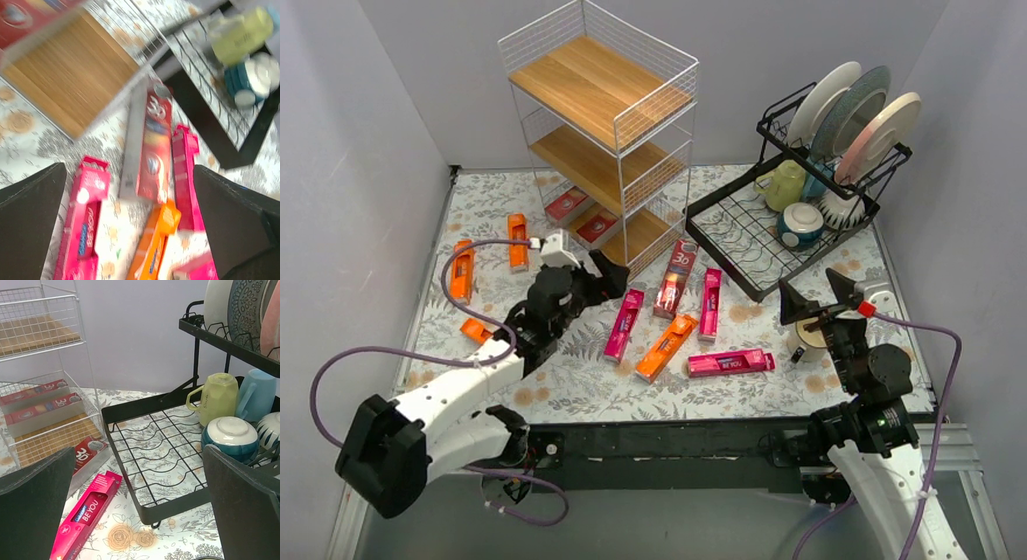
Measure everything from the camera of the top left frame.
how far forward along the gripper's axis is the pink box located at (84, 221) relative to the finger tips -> Still 12mm.
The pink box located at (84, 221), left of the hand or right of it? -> Left.
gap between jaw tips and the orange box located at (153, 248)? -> Close to 187mm.
